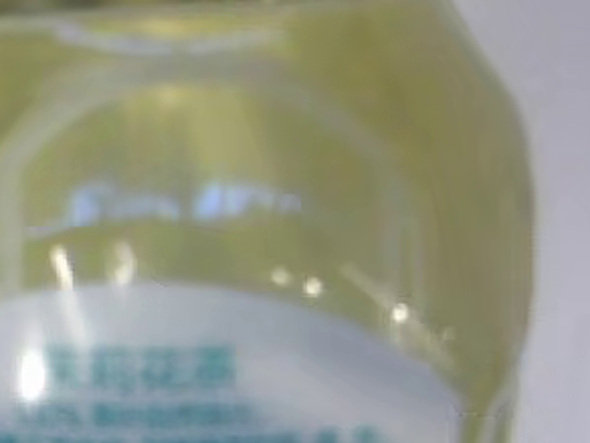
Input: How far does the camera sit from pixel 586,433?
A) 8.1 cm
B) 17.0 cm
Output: B
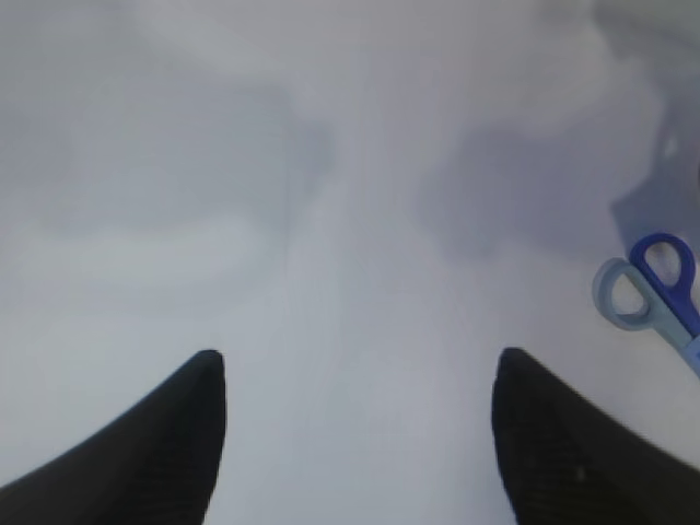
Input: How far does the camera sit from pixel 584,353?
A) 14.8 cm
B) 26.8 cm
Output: B
